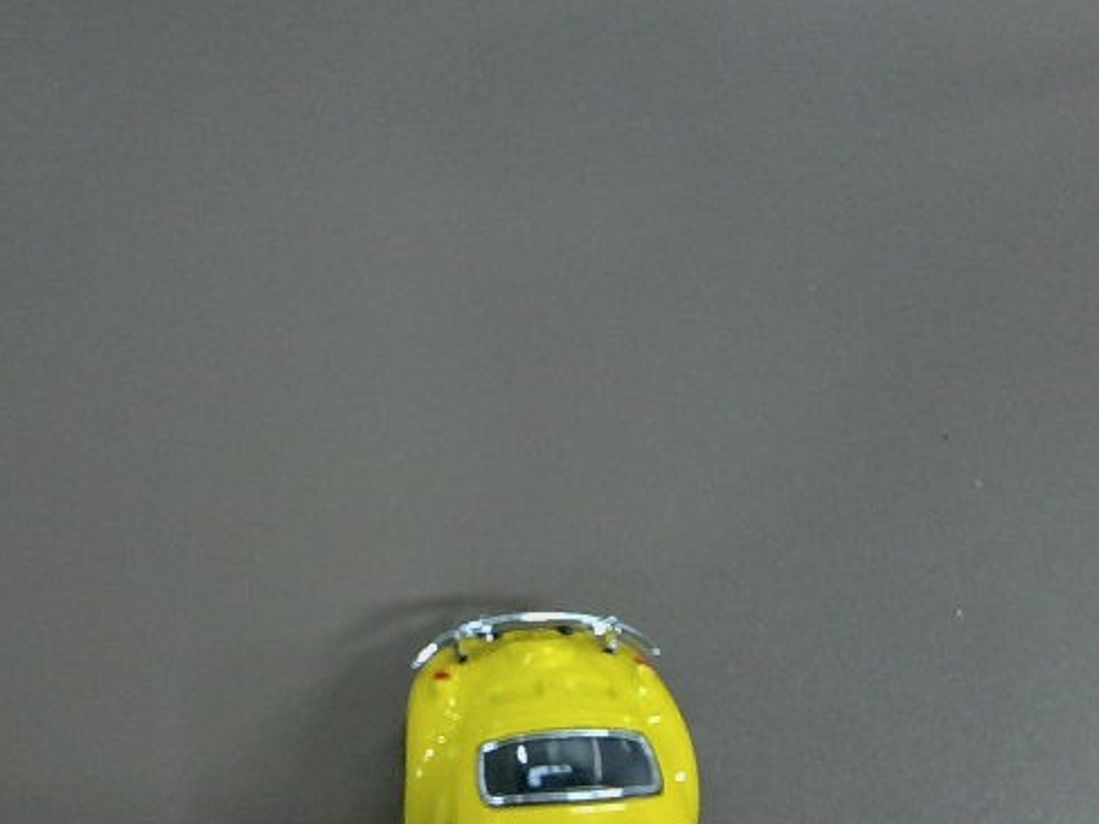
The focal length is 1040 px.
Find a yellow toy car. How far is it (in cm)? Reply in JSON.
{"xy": [552, 782], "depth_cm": 14.0}
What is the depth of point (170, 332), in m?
0.200
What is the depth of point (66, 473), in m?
0.191
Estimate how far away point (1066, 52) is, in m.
0.238
